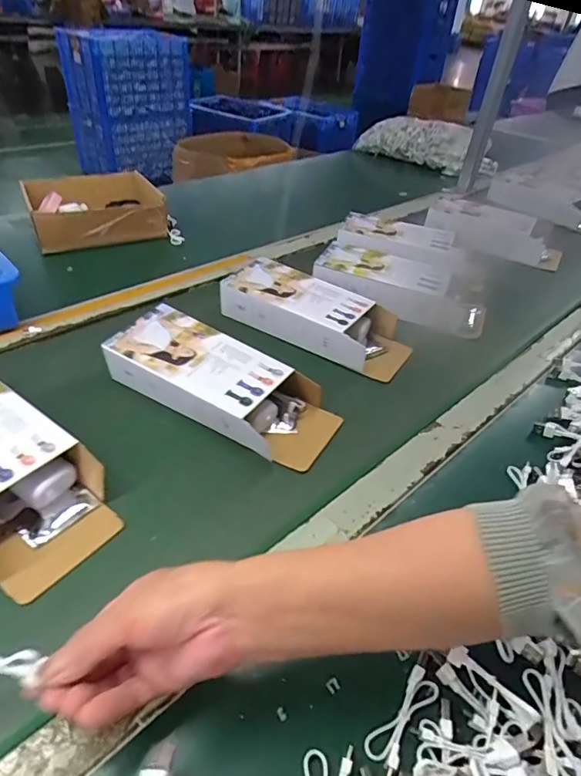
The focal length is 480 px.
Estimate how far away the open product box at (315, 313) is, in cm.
65.4
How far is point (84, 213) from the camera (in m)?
0.818
